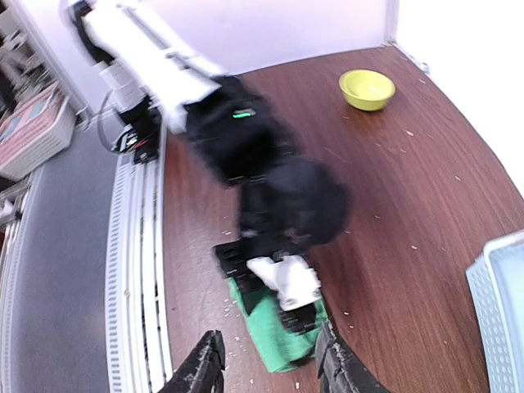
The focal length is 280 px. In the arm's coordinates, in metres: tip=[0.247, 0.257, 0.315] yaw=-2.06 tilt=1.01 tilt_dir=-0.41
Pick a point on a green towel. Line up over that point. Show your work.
Green towel: at (281, 347)
Spot straight below the gripper: (296, 355)
Error right in the picture ~ -0.018 m
Error up in the picture ~ 0.010 m
Picture right, in the arm's axes = (cos(yaw), sin(yaw)) = (cos(-2.06), sin(-2.06)) = (-0.470, -0.883)
Picture up, in the arm's axes = (-sin(yaw), cos(yaw)) = (0.883, -0.470)
Move = error right * picture right + error up * picture up = -0.018 * (-0.470, -0.883) + 0.010 * (0.883, -0.470) = (0.017, 0.011) m
Target = tip + move = (0.247, 0.257) + (0.017, 0.011) = (0.264, 0.268) m
Length of the move = sqrt(0.017**2 + 0.011**2) = 0.02025 m
Lined up to begin with (within 0.02 m)? 0.02025 >= 0.02, so no
